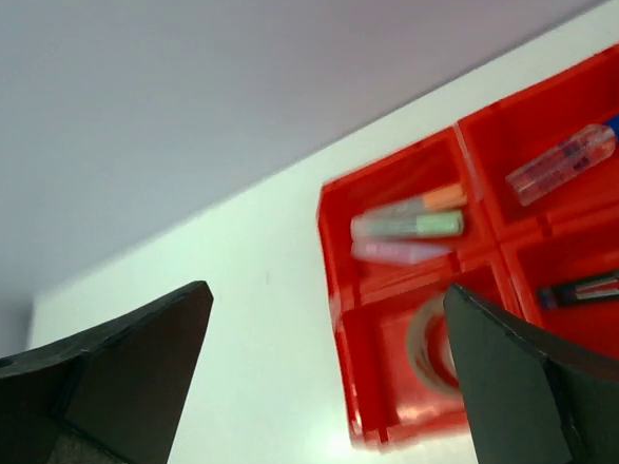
| the tape roll offset from the fingertips along pointing direction | 0.106 m |
| the bottle at (591, 147) offset from the fingertips along pointing direction | 0.206 m |
| fingertip-to-tape roll lateral offset | 0.085 m right |
